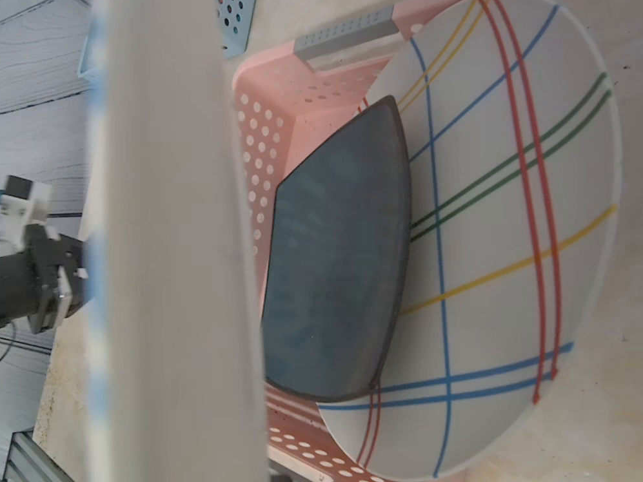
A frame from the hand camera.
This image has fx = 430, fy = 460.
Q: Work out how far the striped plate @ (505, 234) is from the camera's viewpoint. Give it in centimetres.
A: 21.5 centimetres
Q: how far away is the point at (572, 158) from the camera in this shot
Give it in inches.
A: 7.4 inches
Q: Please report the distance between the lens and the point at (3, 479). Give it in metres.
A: 0.585 metres
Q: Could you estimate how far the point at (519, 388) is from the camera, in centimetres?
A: 19.1 centimetres
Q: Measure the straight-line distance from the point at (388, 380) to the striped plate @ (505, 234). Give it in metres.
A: 0.101 metres
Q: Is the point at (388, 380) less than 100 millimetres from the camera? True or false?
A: false
